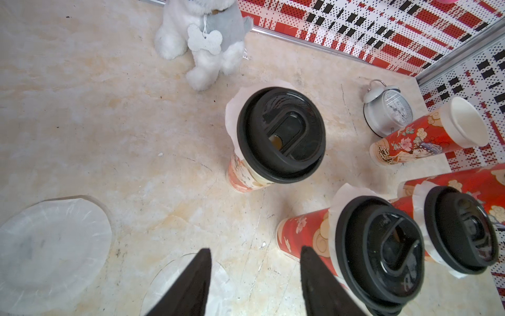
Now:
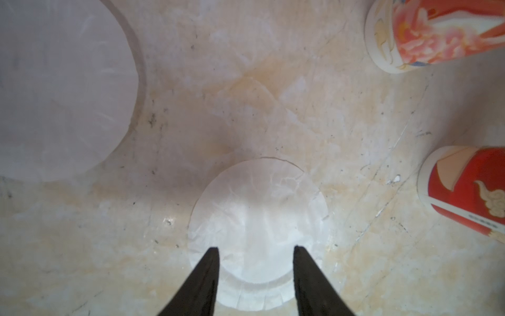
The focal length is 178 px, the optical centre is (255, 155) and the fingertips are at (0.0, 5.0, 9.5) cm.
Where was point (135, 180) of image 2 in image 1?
[105, 293]
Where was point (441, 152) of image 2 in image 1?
[283, 222]
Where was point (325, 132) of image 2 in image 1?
[217, 230]
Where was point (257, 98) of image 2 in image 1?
[177, 224]
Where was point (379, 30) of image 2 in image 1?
[230, 180]
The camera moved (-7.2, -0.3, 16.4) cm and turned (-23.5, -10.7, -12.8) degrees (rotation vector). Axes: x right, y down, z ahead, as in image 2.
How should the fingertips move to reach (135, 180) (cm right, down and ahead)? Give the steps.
Same point in image 1: (105, 293)
Lens distortion: small
Without the rotation = (105, 293) rotated by (23.5, 10.7, 12.8) degrees = (159, 169)
Disparity in x = 159 − 135 = 24 px
Pixels from centre = 159 − 255 = -96 px
Depth = (focal length × move right − pixels from centre × move ahead) ÷ disparity = (178 × (-7.2) − (-96) × 16.4) ÷ 24 = (-1281.6 − (-1574.4)) ÷ 24 = 292.8 ÷ 24 = 12.2 cm
Right of the camera = (x − centre x) × depth ÷ focal length = (135 − 255) × 12.2 ÷ 178 = -8.2 cm
Down from the camera = (y − centre y) × depth ÷ focal length = (180 − 155) × 12.2 ÷ 178 = 1.7 cm
From the fingertips = (right, down, depth) − fingertips = (-8.2, 1.7, 12.2) − (0.0, 5.0, 9.5) = (-8.2, -3.3, 2.7) cm
If I closed now, would that point be between the fingertips? no
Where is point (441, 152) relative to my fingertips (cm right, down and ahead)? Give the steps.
Same point in image 1: (283, 222)
Lens distortion: small
Without the rotation = (283, 222) rotated by (23.5, 10.7, 12.8) degrees = (308, 156)
Disparity in x = 308 − 441 = -133 px
Pixels from centre = 308 − 255 = 53 px
Depth = (focal length × move right − pixels from centre × move ahead) ÷ disparity = (178 × (-7.2) − 53 × 16.4) ÷ (-133) = (-1281.6 − 869.2) ÷ (-133) = -2150.8 ÷ (-133) = 16.2 cm
Right of the camera ≈ 17.1 cm
Down from the camera ≈ -0.3 cm
From the fingertips = (right, down, depth) − fingertips = (17.1, -0.3, 16.2) − (0.0, 5.0, 9.5) = (17.1, -5.3, 6.7) cm
If I closed now, would that point be between the fingertips? no
